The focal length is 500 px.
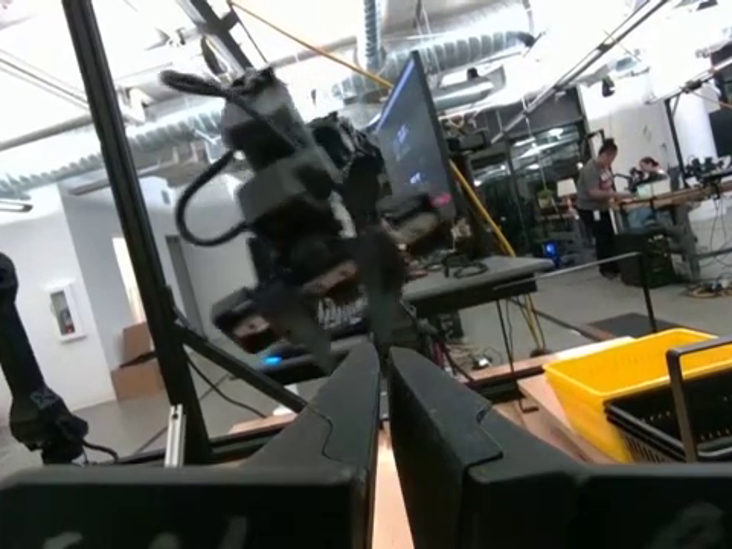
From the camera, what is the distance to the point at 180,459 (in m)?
0.73

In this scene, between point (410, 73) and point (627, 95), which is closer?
point (410, 73)

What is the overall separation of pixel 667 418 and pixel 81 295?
16.939ft

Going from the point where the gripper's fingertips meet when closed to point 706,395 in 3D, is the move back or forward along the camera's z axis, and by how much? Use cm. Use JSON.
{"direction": "forward", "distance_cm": 30.8}

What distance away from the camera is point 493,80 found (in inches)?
191.87

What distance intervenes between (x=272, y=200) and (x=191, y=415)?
0.57m

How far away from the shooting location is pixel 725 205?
3.80 m

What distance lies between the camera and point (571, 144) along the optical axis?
4880mm

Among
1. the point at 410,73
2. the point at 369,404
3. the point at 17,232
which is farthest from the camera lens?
the point at 17,232

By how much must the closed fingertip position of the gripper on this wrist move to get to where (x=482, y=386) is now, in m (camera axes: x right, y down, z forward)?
(0.178, 0.157, 0.677)

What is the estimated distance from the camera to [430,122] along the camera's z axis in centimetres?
113.9

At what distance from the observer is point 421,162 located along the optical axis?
4.174 ft

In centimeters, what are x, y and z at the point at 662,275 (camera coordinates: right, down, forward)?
(240.1, 0.7, 411.8)

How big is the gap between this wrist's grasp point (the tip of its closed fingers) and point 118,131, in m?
0.81

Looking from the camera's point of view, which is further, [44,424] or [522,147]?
[522,147]

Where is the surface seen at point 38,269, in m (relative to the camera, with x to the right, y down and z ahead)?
(-3.145, -0.051, 4.560)

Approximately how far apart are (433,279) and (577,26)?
14.346 ft

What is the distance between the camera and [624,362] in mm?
521

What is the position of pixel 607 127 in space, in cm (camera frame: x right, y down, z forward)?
(230.6, -140.7, 484.1)

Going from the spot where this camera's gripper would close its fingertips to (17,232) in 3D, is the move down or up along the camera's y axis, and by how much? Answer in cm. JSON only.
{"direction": "up", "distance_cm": 42.2}

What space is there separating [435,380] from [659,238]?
15.084 ft

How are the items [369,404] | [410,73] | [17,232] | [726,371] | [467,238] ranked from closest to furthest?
[369,404] → [726,371] → [410,73] → [467,238] → [17,232]

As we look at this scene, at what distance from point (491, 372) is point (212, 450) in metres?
0.47

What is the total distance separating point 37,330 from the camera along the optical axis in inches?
178.26

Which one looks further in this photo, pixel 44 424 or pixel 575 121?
pixel 575 121

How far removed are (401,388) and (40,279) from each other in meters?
5.46

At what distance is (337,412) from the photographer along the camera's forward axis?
0.237ft
